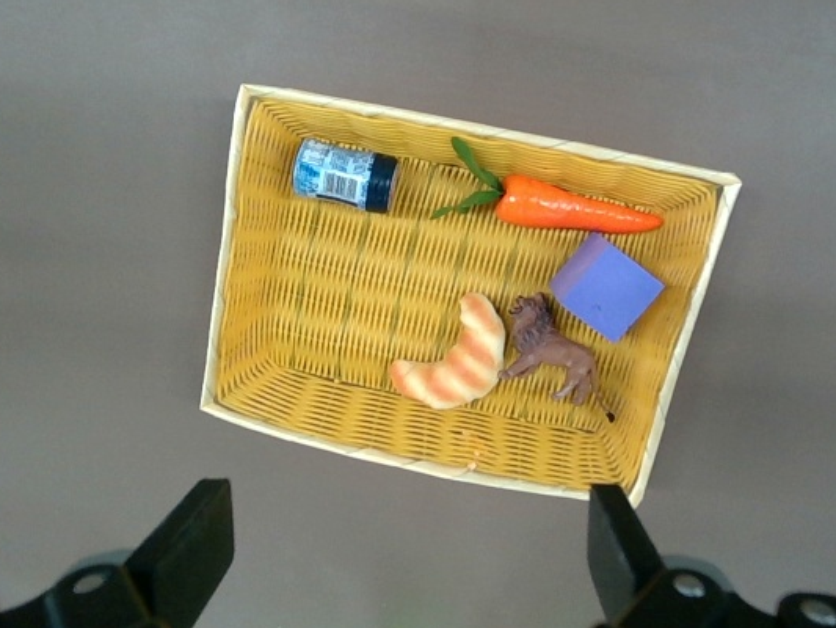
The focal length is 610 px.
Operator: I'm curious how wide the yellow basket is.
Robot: about 332 millimeters
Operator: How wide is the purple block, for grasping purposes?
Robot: about 65 millimeters
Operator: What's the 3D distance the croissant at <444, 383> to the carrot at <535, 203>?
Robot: about 151 millimeters
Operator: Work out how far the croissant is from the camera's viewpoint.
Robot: about 459 millimeters
